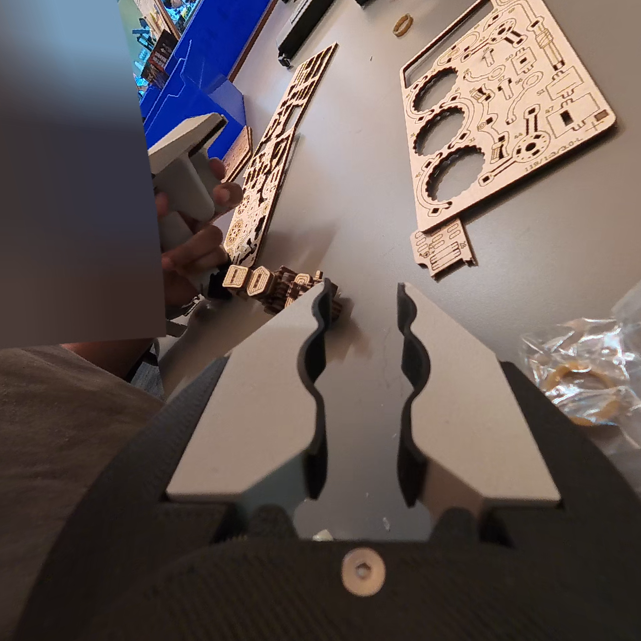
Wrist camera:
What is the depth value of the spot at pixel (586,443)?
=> 66 millimetres
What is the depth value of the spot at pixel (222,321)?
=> 364 millimetres
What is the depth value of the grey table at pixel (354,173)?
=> 274 millimetres
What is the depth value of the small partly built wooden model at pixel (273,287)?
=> 221 millimetres
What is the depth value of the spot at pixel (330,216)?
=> 276 millimetres
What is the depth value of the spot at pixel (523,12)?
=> 189 millimetres
